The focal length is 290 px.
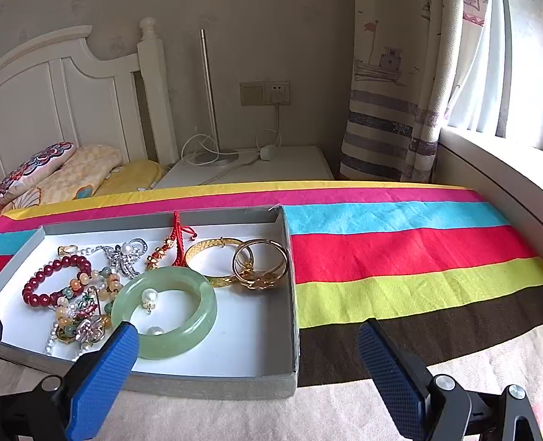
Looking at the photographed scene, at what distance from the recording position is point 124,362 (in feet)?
0.279

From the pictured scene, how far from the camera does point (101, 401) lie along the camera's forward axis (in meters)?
0.064

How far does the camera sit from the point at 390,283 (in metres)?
0.217

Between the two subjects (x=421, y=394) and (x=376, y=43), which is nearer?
(x=421, y=394)

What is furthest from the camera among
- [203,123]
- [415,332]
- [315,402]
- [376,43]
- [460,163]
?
[203,123]

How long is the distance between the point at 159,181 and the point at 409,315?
817 millimetres

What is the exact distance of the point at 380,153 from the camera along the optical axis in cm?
69.1

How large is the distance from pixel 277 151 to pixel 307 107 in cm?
20.2

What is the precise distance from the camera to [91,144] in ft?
3.241

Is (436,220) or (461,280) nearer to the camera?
(461,280)

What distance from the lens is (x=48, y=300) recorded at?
0.592ft

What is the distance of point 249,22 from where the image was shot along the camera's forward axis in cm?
81.6

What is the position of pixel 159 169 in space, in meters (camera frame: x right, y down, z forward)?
(-0.395, -0.188, 0.951)

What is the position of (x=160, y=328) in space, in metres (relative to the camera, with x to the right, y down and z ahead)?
(-0.079, 0.076, 0.181)

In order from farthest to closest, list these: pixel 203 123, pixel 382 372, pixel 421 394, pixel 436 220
pixel 203 123, pixel 436 220, pixel 382 372, pixel 421 394

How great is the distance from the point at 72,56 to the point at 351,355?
1288mm

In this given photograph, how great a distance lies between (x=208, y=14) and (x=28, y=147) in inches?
40.27

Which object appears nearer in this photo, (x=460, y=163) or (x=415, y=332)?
(x=415, y=332)

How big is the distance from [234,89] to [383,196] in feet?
2.578

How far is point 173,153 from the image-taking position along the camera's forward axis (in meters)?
1.018

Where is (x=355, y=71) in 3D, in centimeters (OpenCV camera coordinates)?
(23.4, -41.0, 68.0)

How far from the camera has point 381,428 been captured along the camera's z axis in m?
0.117

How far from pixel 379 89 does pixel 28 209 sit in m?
0.827
